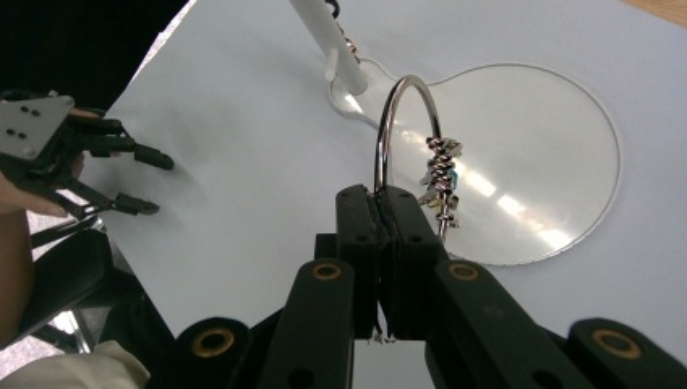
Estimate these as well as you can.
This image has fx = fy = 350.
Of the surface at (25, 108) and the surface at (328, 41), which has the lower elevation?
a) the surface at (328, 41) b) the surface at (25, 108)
a) the surface at (328, 41)
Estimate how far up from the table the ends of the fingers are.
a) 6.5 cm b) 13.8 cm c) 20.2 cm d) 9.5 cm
c) 20.2 cm
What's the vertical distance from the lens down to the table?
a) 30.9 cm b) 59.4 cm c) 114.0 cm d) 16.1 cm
a) 30.9 cm
